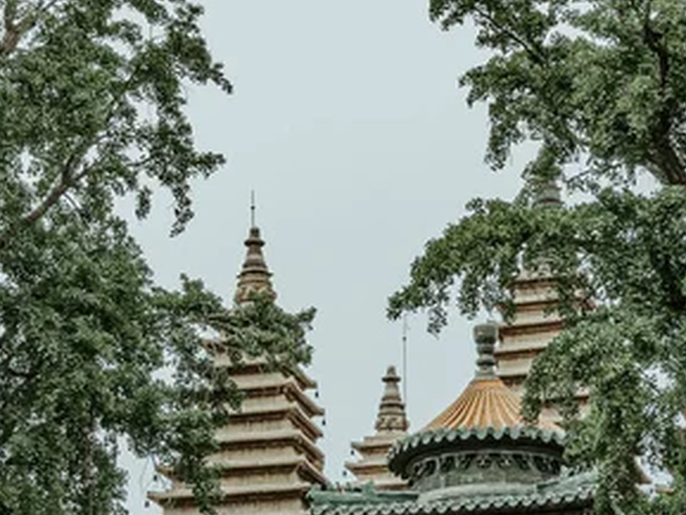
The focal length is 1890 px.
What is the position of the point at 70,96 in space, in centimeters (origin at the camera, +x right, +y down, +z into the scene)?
(-233, -138, 1632)

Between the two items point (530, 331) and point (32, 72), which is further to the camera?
point (530, 331)

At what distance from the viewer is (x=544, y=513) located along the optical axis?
27.3 meters

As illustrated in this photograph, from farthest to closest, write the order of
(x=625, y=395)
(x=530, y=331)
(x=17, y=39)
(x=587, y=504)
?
(x=530, y=331) > (x=587, y=504) > (x=17, y=39) > (x=625, y=395)

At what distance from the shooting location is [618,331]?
14204mm

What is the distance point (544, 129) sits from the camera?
53.9 ft

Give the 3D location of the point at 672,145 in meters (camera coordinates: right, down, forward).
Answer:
(2.69, -0.91, 15.42)

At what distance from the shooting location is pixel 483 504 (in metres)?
27.2

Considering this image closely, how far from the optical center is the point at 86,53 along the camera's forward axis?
666 inches

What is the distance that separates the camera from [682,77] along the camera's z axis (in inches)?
583

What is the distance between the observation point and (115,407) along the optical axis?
15.3 meters

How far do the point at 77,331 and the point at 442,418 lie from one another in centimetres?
1390

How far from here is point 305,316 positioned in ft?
59.8

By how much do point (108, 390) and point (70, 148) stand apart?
2689 millimetres

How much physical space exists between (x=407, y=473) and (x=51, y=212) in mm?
12206

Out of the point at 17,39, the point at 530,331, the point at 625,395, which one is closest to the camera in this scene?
the point at 625,395

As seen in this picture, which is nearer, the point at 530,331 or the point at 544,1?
the point at 544,1

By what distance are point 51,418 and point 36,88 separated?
9.70 ft

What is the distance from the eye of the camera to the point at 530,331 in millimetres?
32829

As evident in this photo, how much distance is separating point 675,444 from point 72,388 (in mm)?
4803

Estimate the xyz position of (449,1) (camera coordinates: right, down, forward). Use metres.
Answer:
(0.92, -2.20, 16.40)

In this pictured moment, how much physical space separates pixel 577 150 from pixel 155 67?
424 cm
